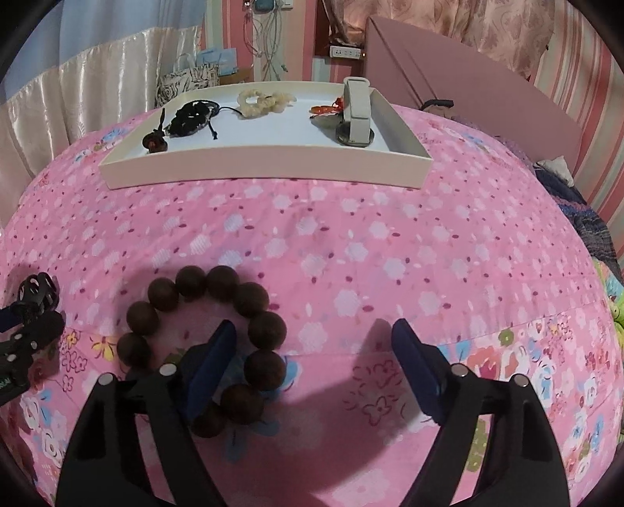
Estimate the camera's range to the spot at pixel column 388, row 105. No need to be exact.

27 cm

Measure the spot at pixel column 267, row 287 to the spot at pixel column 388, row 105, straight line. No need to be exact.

29 cm

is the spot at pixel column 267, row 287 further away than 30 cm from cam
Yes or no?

no

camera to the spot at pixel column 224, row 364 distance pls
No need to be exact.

9 cm

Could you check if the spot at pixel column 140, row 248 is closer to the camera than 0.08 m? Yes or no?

no

